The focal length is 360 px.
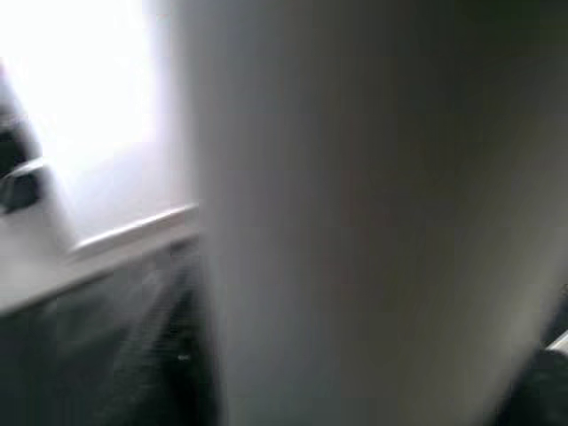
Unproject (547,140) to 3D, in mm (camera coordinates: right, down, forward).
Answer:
(34, -9, 47)

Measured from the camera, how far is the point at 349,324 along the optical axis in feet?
0.184

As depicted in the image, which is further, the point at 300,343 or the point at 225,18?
the point at 300,343

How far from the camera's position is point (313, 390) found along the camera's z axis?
0.064 metres

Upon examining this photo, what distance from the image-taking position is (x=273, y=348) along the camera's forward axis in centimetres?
6.3

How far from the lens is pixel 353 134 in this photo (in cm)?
4.6

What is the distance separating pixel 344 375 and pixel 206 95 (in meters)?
0.050

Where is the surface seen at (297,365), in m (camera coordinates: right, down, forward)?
(0.002, 0.028, 0.063)

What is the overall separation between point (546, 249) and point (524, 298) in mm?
11

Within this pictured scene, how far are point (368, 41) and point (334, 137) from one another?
12 mm

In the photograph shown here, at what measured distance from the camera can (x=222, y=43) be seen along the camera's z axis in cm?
4.1

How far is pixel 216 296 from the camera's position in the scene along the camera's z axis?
0.064 metres

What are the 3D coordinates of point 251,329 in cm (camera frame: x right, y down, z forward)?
(-0.6, 2.1, 6.3)

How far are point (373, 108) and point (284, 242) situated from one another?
0.022 m

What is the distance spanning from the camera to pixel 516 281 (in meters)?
0.053

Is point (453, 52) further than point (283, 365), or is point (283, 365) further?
point (283, 365)

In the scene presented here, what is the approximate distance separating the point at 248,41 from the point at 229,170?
16 mm

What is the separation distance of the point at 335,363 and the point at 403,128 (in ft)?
0.130

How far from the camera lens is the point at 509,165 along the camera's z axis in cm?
4.6

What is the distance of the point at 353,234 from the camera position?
50mm
